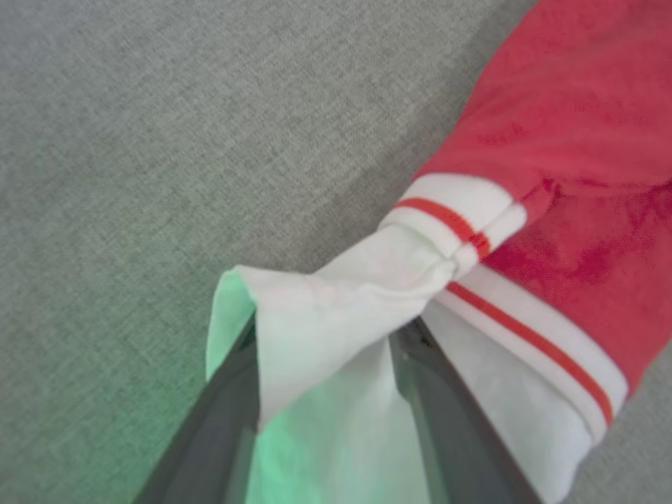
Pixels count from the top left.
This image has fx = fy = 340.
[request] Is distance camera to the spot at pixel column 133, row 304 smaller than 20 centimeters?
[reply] Yes
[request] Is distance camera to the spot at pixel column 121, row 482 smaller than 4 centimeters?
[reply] No
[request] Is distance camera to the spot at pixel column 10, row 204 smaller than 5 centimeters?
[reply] No
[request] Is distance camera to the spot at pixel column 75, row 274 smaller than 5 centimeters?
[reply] No
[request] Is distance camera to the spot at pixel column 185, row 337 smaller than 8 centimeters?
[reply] No
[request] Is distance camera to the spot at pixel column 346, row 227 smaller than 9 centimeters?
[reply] No
